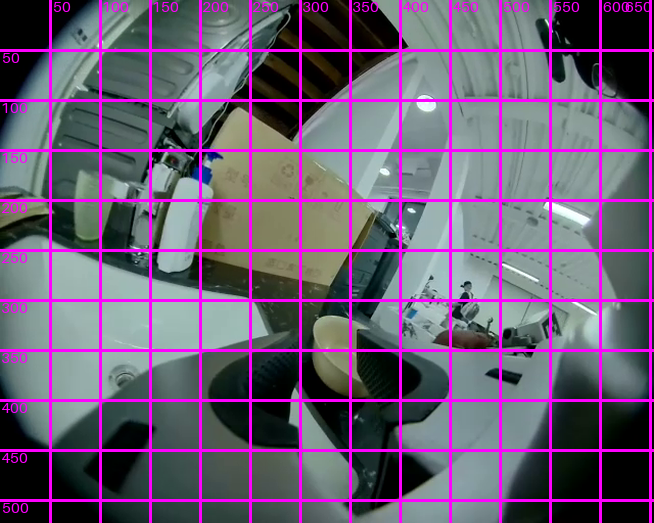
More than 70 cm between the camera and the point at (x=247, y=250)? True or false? false
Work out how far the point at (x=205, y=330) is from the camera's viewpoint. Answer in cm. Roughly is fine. 15 cm
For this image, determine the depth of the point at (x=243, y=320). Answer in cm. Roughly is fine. 20 cm
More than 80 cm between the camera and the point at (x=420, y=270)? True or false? true
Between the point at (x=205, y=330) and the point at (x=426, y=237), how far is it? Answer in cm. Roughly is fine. 151 cm
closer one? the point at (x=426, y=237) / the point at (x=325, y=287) the point at (x=325, y=287)
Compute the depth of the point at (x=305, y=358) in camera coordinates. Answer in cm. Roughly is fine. 18 cm
